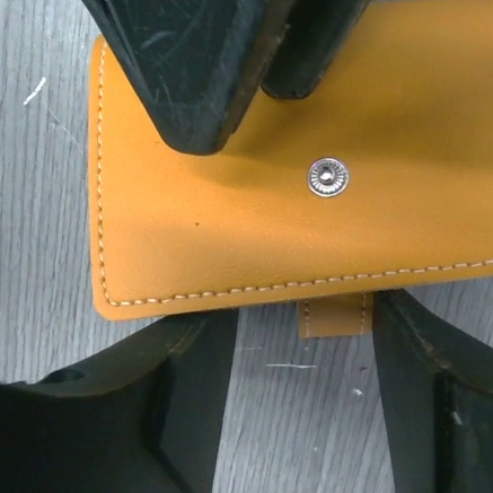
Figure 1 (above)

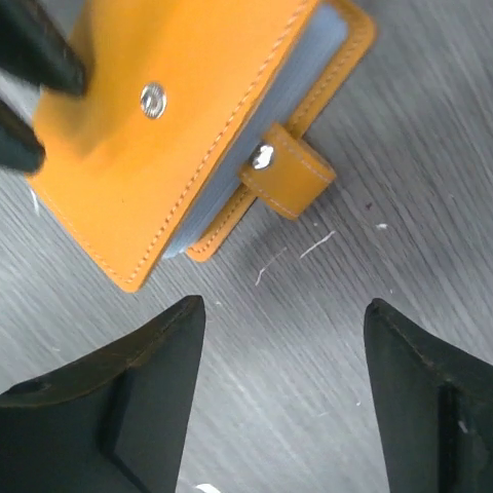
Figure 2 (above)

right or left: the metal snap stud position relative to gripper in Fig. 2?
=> left
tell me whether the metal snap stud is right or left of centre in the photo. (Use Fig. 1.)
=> right
